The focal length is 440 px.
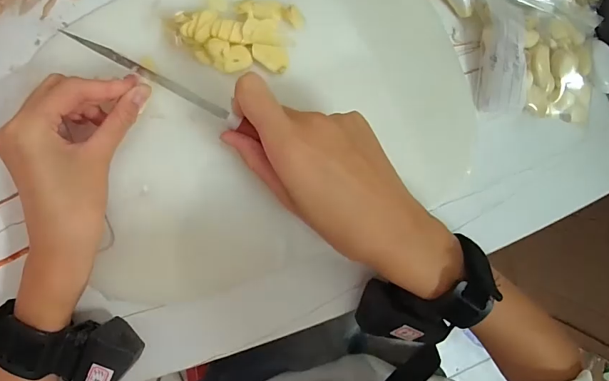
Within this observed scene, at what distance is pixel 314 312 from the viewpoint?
0.296m

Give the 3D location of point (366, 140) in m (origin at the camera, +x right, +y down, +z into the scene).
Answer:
(0.035, -0.028, 0.242)

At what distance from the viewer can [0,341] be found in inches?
7.79

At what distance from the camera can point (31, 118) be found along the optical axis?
0.633ft

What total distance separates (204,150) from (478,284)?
7.29 inches

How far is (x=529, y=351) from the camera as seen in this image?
0.883 feet

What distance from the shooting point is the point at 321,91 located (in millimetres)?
285

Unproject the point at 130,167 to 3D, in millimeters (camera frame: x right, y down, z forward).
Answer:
(-110, -16, 266)

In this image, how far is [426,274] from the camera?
0.799 feet

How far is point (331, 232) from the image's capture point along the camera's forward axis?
23.3 cm

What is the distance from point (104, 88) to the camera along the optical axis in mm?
227

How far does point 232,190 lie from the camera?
10.86 inches

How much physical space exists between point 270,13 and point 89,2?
0.402 feet

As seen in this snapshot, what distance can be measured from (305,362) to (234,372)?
2.98 inches

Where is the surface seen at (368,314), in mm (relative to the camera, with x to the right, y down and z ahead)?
(45, 79, 280)
